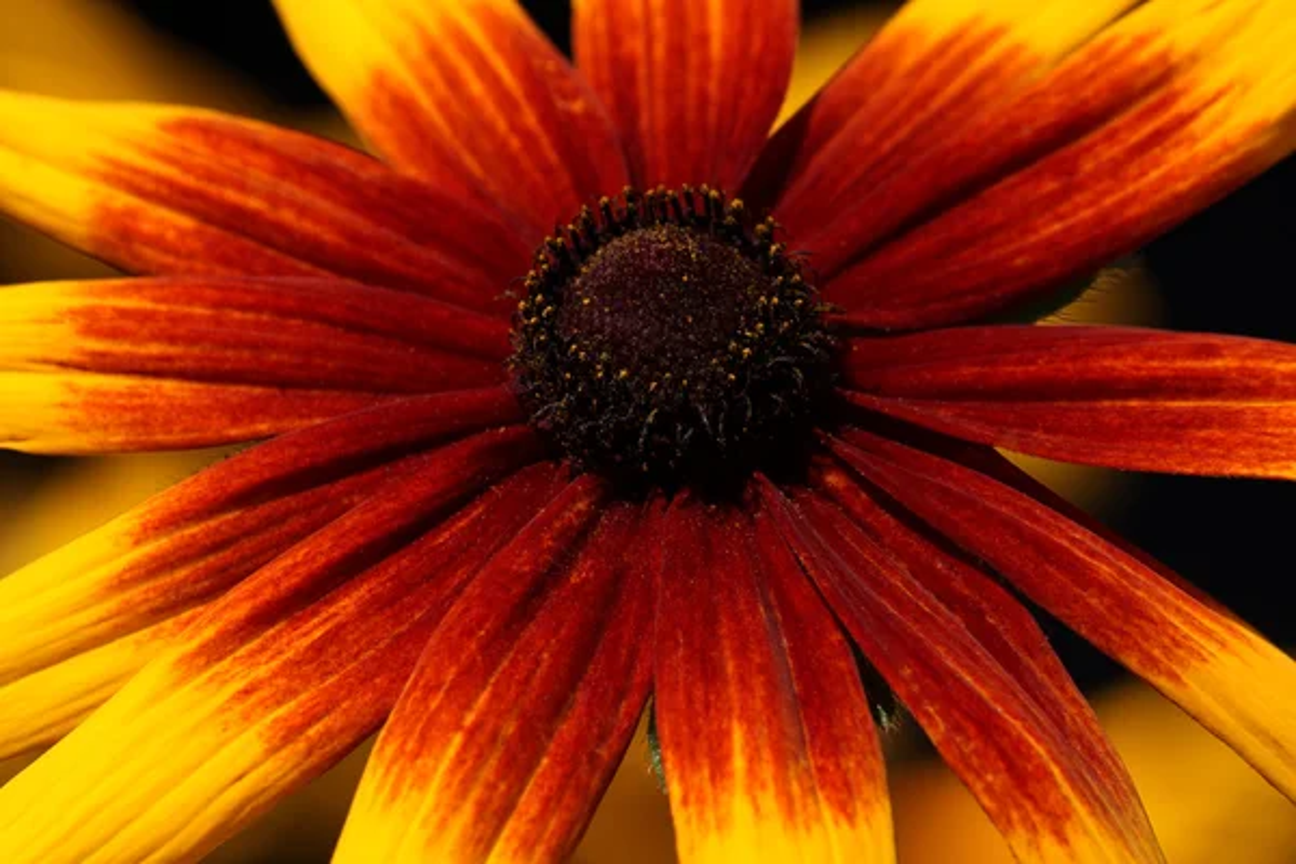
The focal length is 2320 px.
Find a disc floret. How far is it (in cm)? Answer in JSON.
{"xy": [668, 338], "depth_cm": 13.4}
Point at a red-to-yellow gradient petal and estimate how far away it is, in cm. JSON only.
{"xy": [988, 625], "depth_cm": 12.8}
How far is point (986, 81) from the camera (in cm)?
14.4
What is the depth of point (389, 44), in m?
0.150
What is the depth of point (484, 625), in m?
0.124
